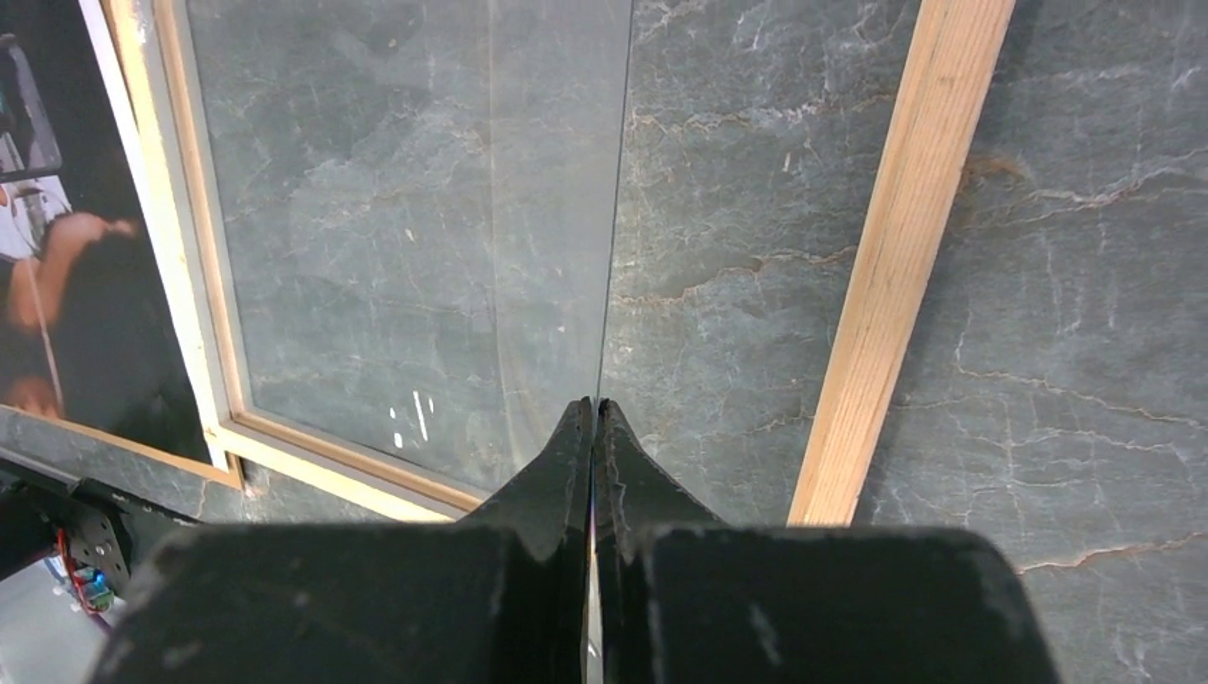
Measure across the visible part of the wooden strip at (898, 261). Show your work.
Real span ≈ 2.0 cm
Edge pixels: (859, 249), (930, 271)
Span in pixels = sqrt((930 - 859)^2 + (271 - 249)^2) = 74 px
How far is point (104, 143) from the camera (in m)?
0.318
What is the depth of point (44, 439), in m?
0.479
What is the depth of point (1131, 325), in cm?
17.5
